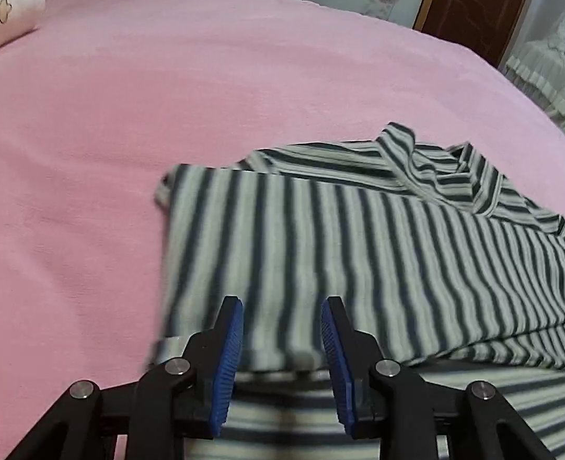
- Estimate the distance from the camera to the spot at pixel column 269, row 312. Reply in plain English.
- The spot at pixel column 269, row 312 sits about 162 millimetres away.
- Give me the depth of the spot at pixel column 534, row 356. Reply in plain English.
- 165 millimetres or so.
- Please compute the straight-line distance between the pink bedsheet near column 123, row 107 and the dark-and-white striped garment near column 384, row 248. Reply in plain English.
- 279 millimetres
